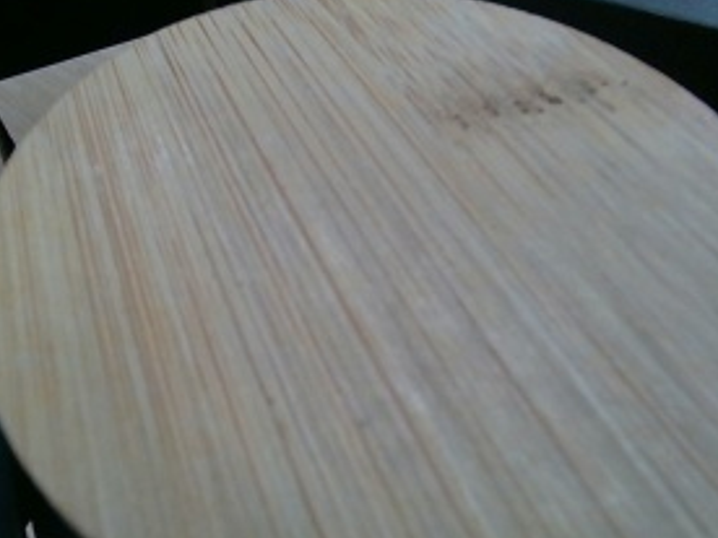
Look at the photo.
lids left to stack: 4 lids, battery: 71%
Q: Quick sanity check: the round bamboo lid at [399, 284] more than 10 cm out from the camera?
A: Nope.
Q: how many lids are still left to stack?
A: 4 lids
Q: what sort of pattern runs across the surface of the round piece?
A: it has long, straight streaks of grain running across it.
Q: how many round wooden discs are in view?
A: there is one round wooden disc.
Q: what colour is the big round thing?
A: it's a pale tan or beige colour.
